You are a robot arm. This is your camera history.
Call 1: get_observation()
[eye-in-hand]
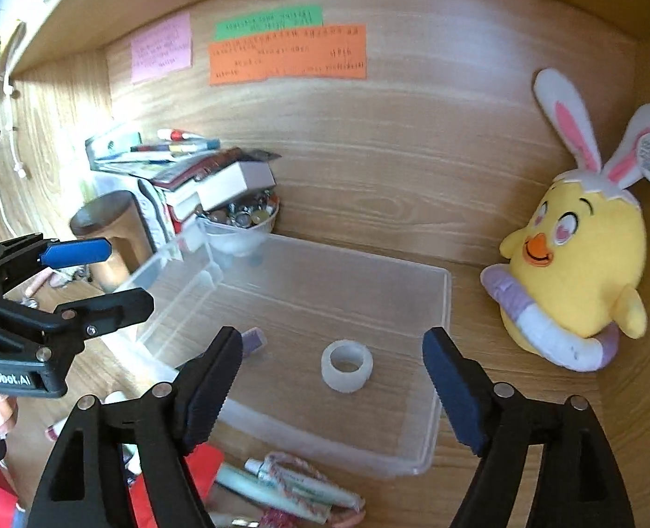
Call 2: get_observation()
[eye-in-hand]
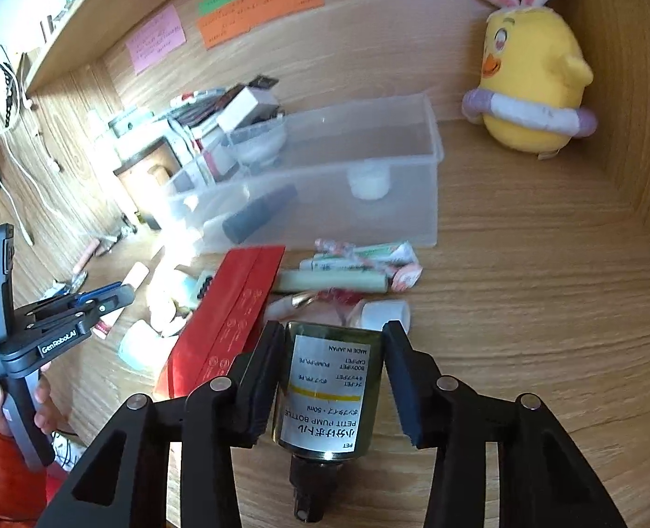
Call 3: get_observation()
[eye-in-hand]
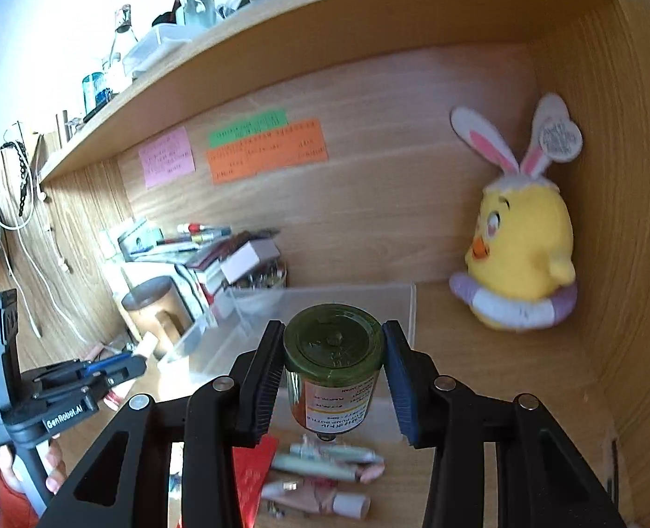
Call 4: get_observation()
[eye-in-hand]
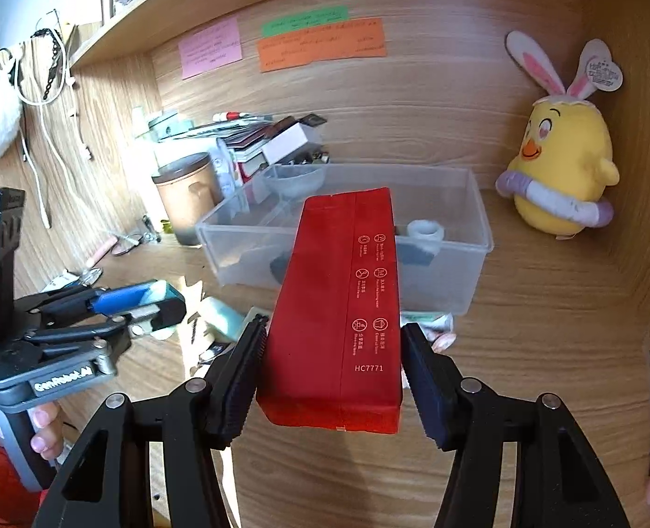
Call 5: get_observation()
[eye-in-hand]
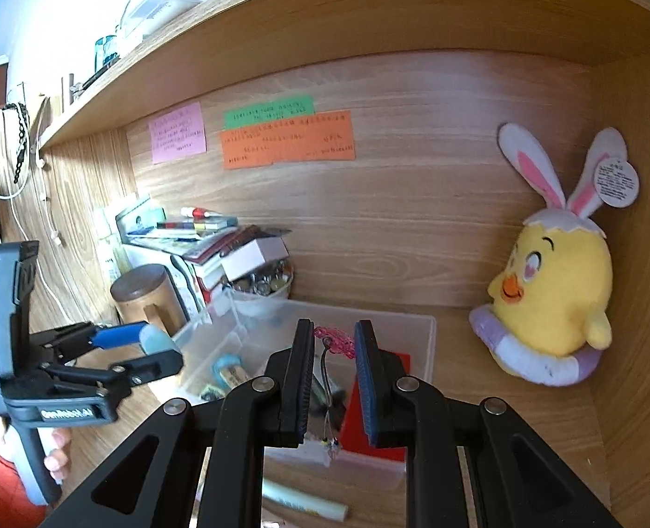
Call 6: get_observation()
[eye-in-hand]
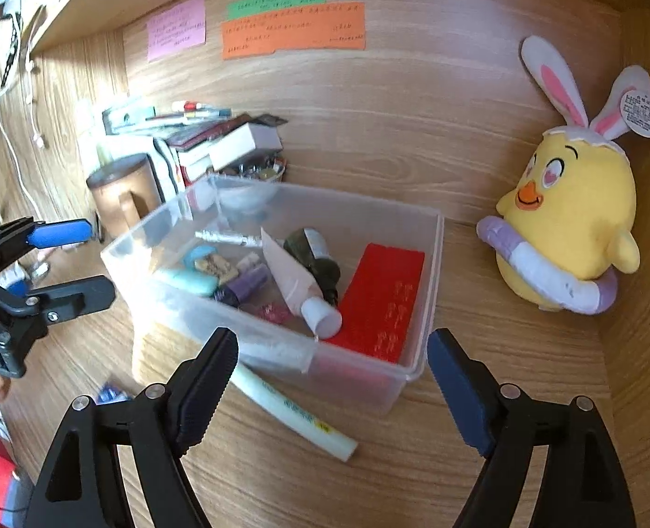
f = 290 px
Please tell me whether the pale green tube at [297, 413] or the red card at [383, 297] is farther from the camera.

the red card

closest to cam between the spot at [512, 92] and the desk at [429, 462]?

the desk at [429, 462]

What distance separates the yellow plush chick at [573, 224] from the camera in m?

0.159 metres

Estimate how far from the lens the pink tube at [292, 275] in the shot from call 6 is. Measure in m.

0.228 metres

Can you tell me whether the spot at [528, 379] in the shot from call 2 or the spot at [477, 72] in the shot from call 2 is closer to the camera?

the spot at [528, 379] in the shot from call 2

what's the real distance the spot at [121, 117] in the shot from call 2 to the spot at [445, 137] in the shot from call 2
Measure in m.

0.554 metres

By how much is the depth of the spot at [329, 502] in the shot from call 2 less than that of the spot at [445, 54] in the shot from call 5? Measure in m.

0.139 metres

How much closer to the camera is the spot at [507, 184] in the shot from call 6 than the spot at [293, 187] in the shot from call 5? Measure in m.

0.097 metres

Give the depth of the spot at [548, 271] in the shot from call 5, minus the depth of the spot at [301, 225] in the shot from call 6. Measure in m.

-0.100 metres

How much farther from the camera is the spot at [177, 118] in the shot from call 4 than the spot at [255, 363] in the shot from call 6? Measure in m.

0.286 metres

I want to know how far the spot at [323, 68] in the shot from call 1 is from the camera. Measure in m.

0.262 metres

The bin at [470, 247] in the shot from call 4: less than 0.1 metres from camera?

no

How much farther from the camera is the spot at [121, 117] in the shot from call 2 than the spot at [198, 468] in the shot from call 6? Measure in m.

0.244 metres

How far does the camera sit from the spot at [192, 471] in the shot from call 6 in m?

0.140 metres

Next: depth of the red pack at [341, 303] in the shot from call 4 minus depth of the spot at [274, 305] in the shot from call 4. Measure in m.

-0.151 metres

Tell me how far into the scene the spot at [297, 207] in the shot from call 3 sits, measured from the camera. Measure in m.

0.440 metres

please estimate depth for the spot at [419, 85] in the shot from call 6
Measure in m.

0.269 metres

